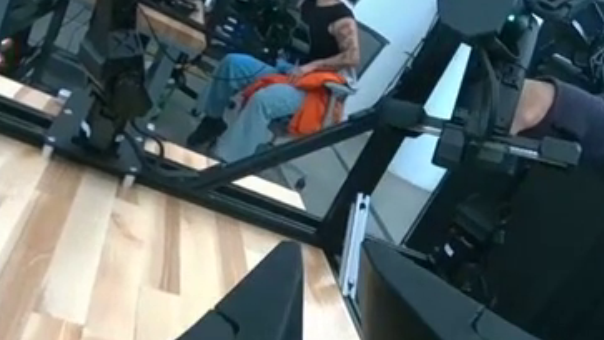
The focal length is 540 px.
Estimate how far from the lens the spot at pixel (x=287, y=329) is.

I'd estimate 7.1 centimetres.

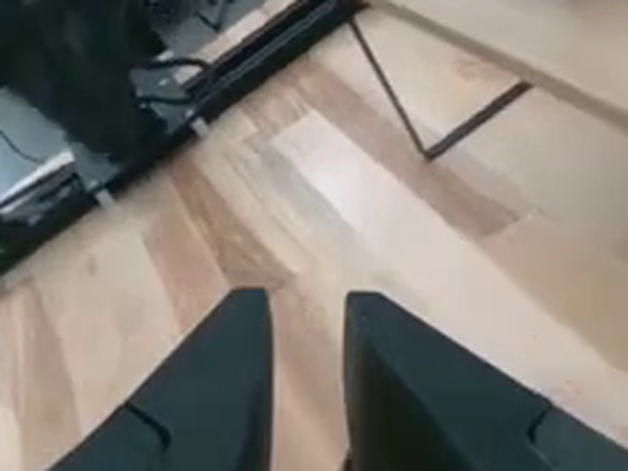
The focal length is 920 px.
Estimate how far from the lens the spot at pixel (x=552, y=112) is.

I'd estimate 57.9 centimetres.

